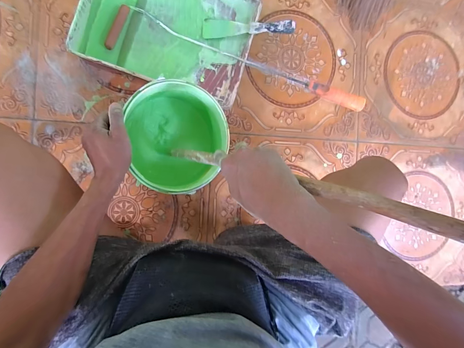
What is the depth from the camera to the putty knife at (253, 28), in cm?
56.8
